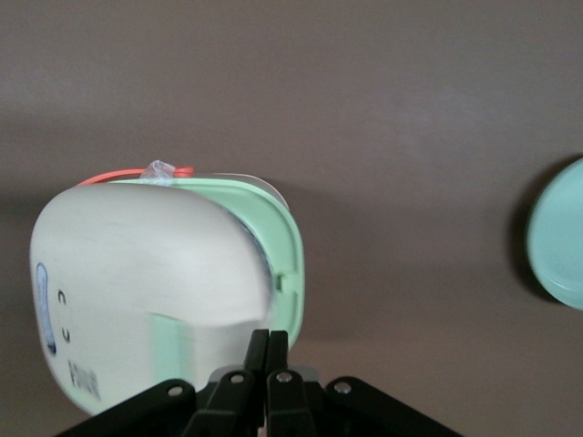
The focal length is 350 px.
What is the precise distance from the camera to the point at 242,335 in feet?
0.554

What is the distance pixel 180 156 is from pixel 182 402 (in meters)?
0.343

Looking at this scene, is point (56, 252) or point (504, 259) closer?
point (56, 252)

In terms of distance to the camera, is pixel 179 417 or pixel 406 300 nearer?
pixel 179 417

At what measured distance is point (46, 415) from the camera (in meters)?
0.450

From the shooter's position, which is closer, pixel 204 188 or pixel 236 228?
pixel 236 228

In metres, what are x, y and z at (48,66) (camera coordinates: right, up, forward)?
(-0.269, 0.167, 0.378)

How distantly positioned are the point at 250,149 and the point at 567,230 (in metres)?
0.404

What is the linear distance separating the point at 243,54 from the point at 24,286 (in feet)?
1.239

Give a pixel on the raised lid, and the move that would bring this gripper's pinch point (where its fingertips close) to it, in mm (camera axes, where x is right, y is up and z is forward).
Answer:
(291, 250), offset (7, 31, 87)

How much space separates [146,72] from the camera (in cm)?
38.6

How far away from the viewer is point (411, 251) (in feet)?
1.441

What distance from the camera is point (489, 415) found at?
0.488 meters

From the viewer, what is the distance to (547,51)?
1.327 feet

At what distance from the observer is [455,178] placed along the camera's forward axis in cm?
42.5

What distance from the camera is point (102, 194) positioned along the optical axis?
185 millimetres

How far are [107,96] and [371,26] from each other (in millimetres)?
304

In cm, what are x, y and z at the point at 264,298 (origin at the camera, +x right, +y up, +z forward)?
(-1.5, -4.0, 17.5)
